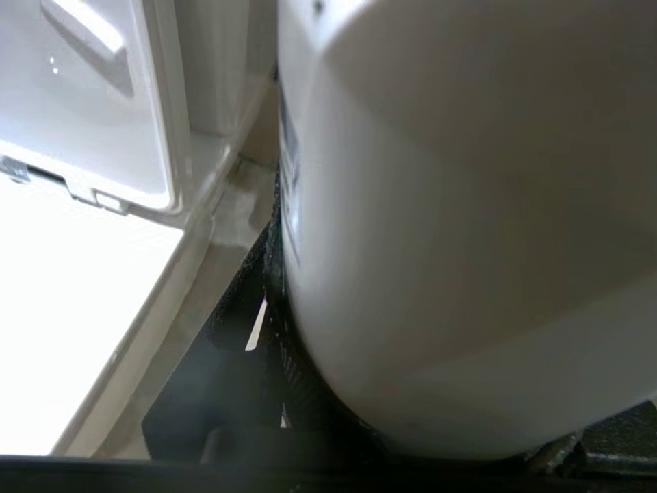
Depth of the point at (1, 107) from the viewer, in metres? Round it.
Approx. 0.31 metres

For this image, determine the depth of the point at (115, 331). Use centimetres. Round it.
Approx. 37 centimetres

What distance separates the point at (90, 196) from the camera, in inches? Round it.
Approx. 14 inches

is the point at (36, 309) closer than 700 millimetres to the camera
Yes

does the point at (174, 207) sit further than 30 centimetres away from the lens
Yes

